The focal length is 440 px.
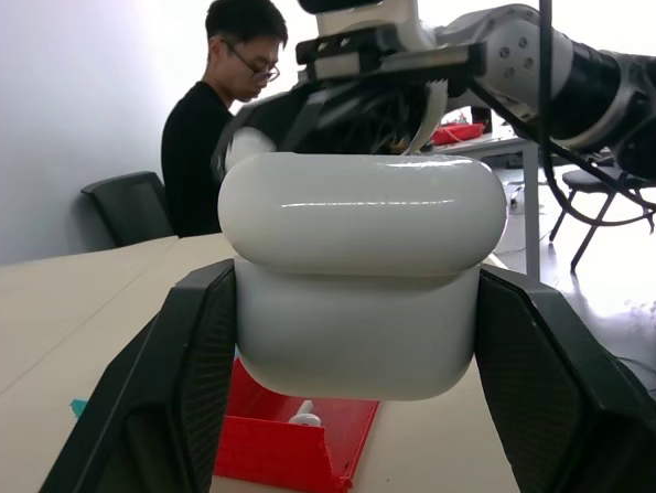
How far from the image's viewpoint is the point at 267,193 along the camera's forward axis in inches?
3.15

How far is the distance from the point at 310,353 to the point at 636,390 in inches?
2.10

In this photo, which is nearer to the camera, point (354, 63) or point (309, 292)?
point (309, 292)

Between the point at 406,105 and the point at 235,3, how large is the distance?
3.015 feet

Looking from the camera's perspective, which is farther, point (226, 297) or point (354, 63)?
point (354, 63)

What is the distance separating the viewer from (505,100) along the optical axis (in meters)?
0.262

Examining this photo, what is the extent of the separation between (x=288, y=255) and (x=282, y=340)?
0.060ft

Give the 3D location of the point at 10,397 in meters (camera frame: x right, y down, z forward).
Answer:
(-0.289, 0.138, 0.389)

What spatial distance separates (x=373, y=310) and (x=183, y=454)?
0.041 meters

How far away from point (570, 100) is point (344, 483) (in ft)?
0.838

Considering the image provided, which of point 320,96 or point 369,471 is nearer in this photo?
point 320,96

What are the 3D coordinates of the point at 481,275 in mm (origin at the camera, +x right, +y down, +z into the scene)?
(32, 6, 92)

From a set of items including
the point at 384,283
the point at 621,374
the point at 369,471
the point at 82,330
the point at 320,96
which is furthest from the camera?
the point at 82,330

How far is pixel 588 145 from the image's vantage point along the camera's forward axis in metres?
0.285

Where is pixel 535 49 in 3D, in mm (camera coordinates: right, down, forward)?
(115, -110, 243)

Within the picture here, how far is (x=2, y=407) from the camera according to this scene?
0.374 metres

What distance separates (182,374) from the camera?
0.062m

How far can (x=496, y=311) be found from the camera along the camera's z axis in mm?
84

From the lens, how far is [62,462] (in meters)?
0.054

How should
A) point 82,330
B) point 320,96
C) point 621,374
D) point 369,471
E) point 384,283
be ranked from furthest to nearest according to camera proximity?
1. point 82,330
2. point 369,471
3. point 320,96
4. point 384,283
5. point 621,374

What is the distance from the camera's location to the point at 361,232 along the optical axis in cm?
7.7

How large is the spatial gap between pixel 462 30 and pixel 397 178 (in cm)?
20.5

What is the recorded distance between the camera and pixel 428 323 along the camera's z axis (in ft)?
0.279
